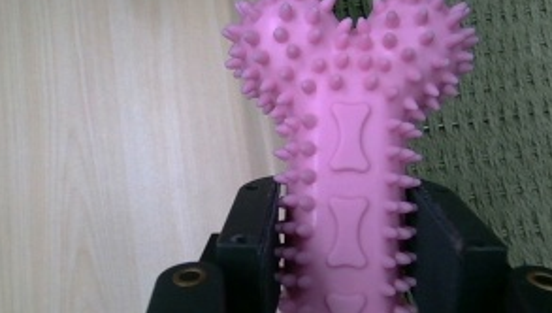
Prompt: Distance between the spot at pixel (441, 40) and the spot at pixel (353, 144) please
I need it in centimeters. A rough figure will do.
Response: 3 centimeters

Prompt: In this image, is the spot at pixel (80, 14) over 20 centimeters away from the camera? True or false?
Response: true

Prompt: What's the 3D distance the spot at pixel (208, 146) to the pink spiked bone toy near (351, 170) (centimeters)? A rough figure will do.
Response: 22 centimeters

Prompt: What's the camera's distance to the spot at pixel (208, 146) (centimeters)? A rough figure will do.
Response: 29 centimeters

Prompt: Let me know the depth of the pink spiked bone toy near (351, 170). I need it in centimeters. A rough figure will do.
Response: 8 centimeters

Prompt: Estimate depth: the spot at pixel (259, 242). I need it in centimeters. A rough figure will do.
Response: 7 centimeters

